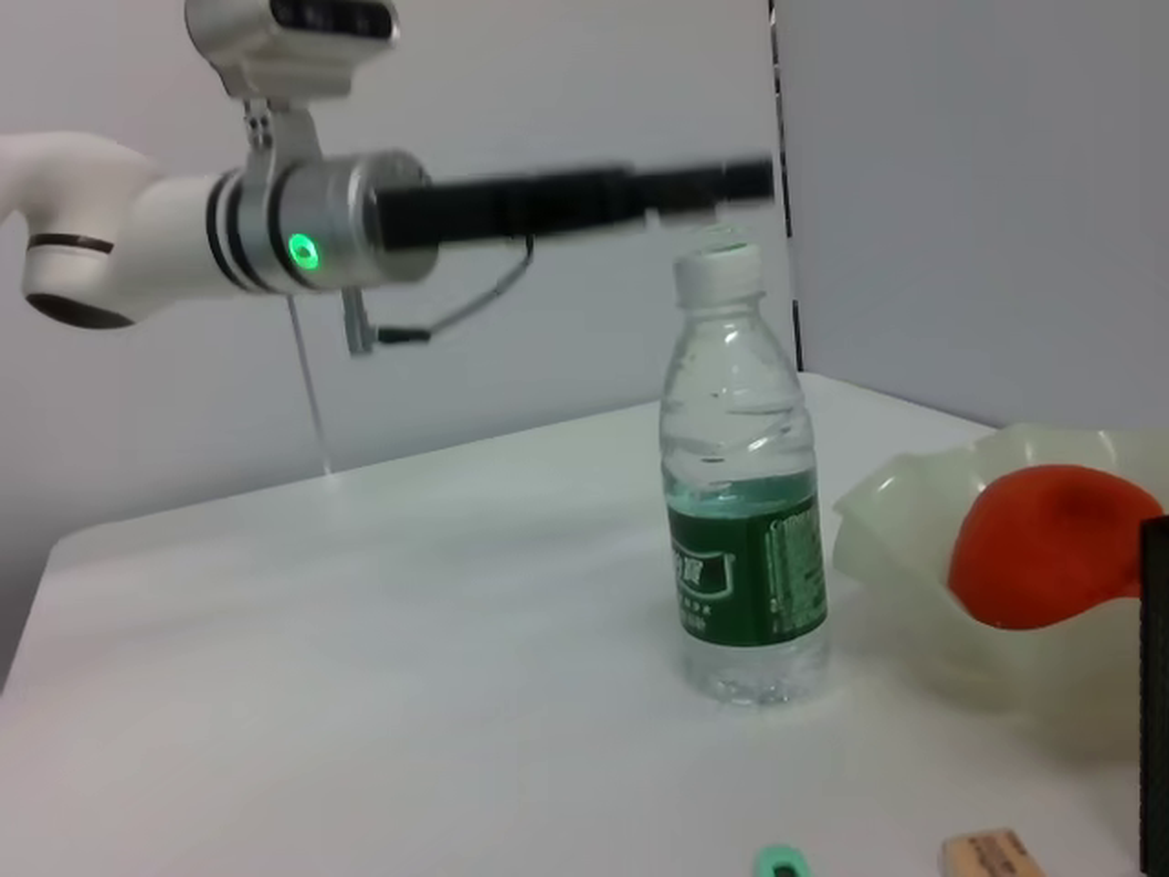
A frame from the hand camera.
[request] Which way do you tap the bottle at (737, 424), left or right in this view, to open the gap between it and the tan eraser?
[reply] Left.
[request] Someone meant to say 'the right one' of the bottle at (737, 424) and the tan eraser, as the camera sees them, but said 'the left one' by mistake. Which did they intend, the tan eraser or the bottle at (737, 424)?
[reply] The tan eraser.
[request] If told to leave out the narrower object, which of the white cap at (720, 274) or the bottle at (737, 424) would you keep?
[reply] The bottle.
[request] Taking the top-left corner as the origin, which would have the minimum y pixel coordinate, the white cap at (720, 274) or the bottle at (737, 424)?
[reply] The white cap.
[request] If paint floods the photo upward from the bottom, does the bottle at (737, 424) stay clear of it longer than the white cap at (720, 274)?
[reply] No.
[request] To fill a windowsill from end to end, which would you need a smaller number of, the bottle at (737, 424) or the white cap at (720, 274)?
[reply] The bottle.
